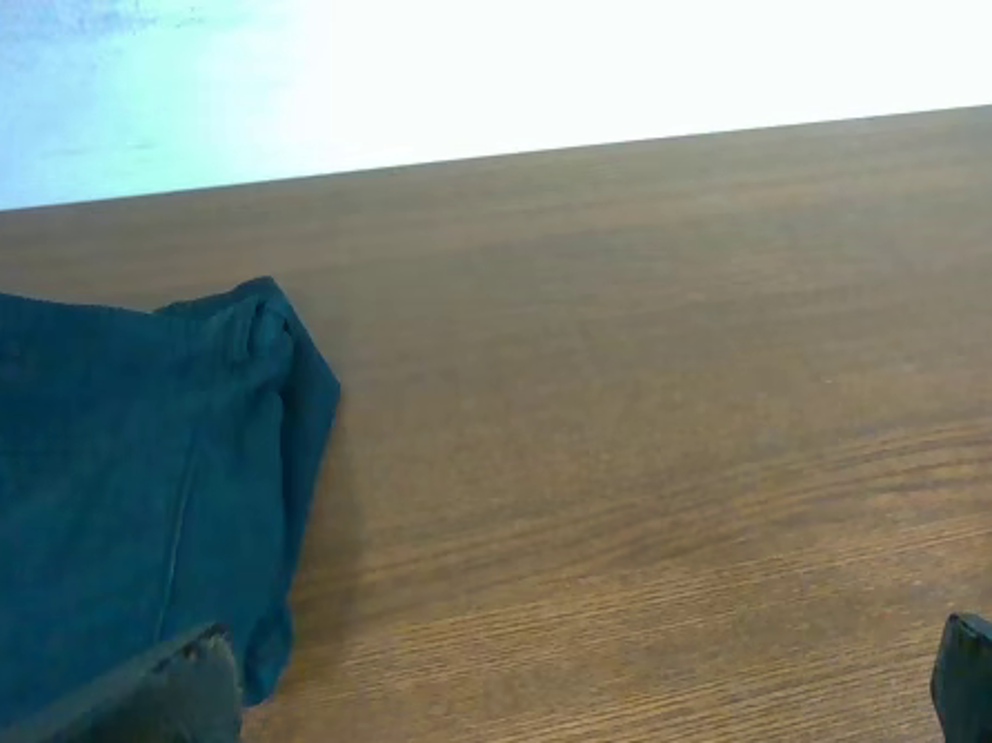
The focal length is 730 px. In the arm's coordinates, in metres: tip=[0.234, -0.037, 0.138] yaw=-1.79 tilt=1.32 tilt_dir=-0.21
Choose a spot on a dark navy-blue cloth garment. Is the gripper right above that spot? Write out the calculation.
Dark navy-blue cloth garment: at (103, 434)
Going straight down, the gripper lands: below the image
Gap right in the image: about -0.197 m
Gap up in the image: about 0.159 m
Image right, in the arm's axes = (cos(yaw), sin(yaw)) = (cos(-1.79), sin(-1.79)) = (-0.217, -0.976)
Image up, in the arm's axes = (-sin(yaw), cos(yaw)) = (0.976, -0.217)
Move = gap right * image right + gap up * image up = -0.197 * (-0.217, -0.976) + 0.159 * (0.976, -0.217) = (0.198, 0.158) m
Target = tip + move = (0.234, -0.037) + (0.198, 0.158) = (0.432, 0.121) m
Distance to move = sqrt(0.198^2 + 0.158^2) = 0.253 m
Lined up (within 0.02 m)? 0.253 >= 0.02, so no
